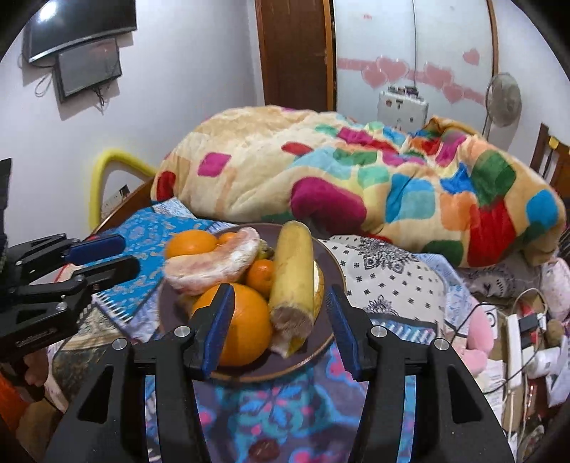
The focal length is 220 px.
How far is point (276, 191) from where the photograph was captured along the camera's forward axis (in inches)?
17.53

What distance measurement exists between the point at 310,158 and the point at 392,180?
0.635 feet

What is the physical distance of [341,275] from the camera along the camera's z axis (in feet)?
0.706

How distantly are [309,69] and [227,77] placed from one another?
912 millimetres

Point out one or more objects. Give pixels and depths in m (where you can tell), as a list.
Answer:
- dark plate (320, 342): 0.164 m
- peeled pomelo segment (217, 264): 0.184 m
- power strip (512, 349)
- dark grape (263, 449)
- yellow banana (291, 271): 0.167 m

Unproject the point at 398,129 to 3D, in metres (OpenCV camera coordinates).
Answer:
(0.847, -0.759, 1.264)

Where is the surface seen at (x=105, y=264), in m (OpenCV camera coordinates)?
(-0.115, 0.019, 0.113)

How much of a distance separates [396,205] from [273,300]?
39.2cm

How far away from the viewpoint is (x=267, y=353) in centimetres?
16.8

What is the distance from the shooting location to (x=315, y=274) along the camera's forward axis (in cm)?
20.5

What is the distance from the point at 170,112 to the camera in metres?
1.295

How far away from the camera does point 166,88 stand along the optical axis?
46.02 inches

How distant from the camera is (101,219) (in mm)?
987

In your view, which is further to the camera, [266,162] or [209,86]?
[209,86]

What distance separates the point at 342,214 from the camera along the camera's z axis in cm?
40.1

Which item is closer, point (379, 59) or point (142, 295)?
point (142, 295)

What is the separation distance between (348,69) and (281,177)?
1.694 meters

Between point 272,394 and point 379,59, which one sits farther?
point 379,59
